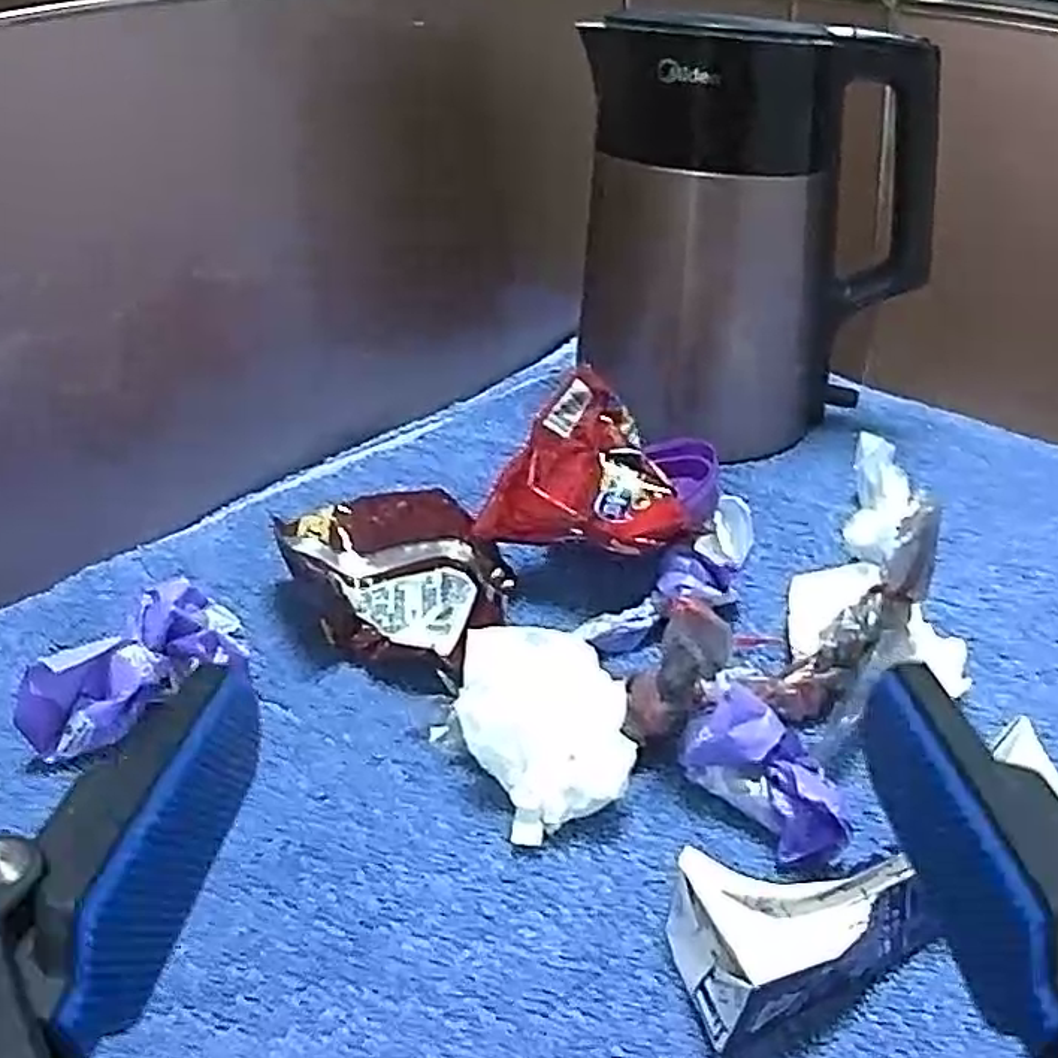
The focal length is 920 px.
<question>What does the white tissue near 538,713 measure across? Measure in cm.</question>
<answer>About 5.3 centimeters across.</answer>
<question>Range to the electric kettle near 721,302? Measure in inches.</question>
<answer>Close to 18.9 inches.</answer>
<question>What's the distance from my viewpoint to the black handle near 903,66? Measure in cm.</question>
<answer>The depth is 44.6 centimeters.</answer>
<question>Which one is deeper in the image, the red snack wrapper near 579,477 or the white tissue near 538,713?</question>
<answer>I think the red snack wrapper.</answer>
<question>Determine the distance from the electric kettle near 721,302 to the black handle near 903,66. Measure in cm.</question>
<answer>roughly 16.7 centimeters</answer>
